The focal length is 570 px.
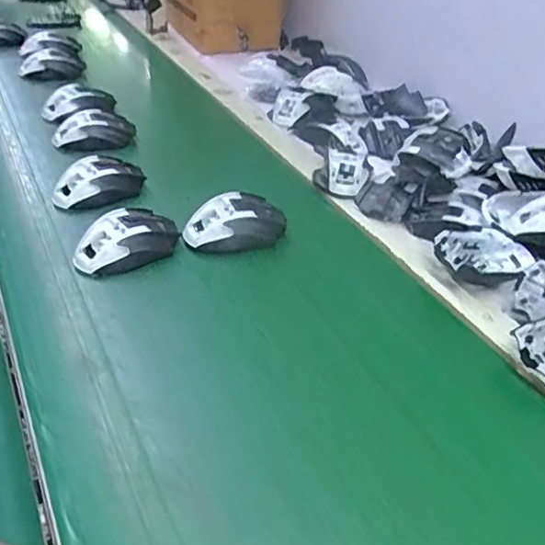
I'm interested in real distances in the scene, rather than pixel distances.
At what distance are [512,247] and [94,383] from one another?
46.5 centimetres

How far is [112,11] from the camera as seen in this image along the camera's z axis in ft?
4.785

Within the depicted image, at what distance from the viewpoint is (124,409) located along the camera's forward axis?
46.7 cm

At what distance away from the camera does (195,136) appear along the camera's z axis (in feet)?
2.726

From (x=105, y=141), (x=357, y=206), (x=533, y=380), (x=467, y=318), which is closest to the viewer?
(x=533, y=380)

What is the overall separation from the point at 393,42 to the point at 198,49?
44.4 cm

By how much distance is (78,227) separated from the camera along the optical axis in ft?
2.164

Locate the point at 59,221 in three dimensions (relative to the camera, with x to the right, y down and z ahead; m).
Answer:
(-0.254, -0.061, 0.680)

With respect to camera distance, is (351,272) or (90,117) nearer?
(351,272)

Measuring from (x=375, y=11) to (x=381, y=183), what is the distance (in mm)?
446

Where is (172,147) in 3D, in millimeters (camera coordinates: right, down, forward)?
(-145, -181, 828)

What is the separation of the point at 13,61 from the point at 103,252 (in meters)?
0.726

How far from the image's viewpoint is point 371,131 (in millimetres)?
870

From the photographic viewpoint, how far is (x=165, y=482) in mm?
421

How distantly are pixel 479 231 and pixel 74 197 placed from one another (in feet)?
1.561

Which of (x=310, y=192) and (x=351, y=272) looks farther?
(x=310, y=192)

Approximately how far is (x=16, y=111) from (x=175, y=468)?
2.350 ft

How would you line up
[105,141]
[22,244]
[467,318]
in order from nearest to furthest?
[467,318] → [22,244] → [105,141]

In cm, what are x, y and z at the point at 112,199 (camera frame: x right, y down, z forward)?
(-20.0, -9.1, 71.4)

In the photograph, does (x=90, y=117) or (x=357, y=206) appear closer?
(x=357, y=206)

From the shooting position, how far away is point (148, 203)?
2.331 feet

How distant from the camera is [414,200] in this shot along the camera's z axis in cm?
69.5

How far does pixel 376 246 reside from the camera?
658 millimetres
